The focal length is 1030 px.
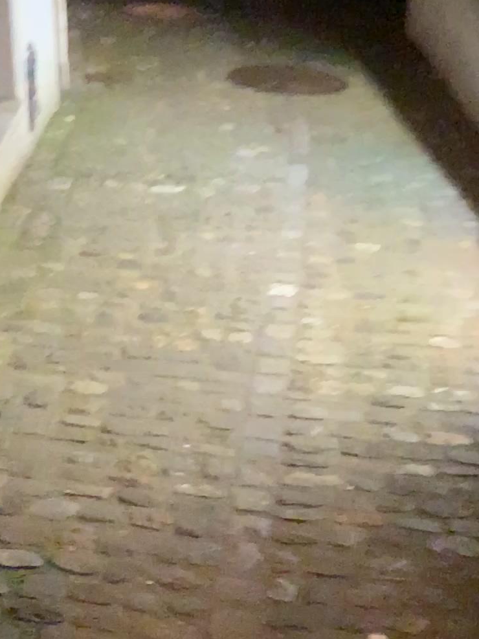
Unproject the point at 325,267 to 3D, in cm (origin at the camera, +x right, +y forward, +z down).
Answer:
(28, 335, -17)

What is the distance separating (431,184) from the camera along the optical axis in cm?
419

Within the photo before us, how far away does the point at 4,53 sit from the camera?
161 inches

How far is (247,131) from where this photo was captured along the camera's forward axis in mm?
4769

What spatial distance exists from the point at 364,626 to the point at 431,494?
1.50ft

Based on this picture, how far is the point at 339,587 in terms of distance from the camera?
6.19 feet

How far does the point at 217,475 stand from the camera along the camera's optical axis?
221 centimetres

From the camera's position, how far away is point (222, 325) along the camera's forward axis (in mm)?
2917

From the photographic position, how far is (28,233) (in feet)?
11.5

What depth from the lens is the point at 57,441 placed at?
7.53 ft

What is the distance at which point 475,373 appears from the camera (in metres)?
2.68

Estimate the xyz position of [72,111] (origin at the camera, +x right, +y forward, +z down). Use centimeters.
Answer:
(-77, 488, -96)

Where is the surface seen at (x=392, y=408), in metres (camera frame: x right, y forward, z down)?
(0.38, 2.51, 0.22)
